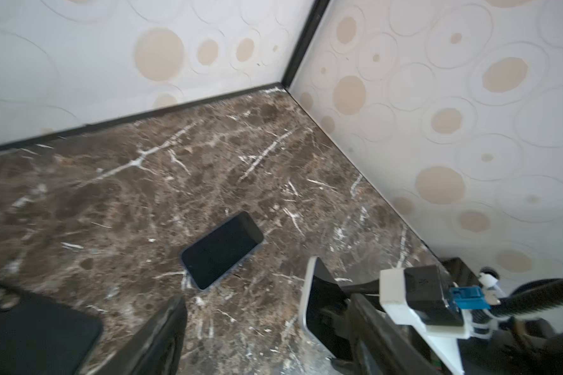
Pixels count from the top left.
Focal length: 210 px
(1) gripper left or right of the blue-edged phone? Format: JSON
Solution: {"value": "right"}
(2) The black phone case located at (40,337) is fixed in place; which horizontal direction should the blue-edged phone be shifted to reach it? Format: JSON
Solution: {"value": "left"}
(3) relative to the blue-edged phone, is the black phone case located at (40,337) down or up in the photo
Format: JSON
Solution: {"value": "down"}
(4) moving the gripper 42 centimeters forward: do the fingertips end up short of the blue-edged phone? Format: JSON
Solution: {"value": false}
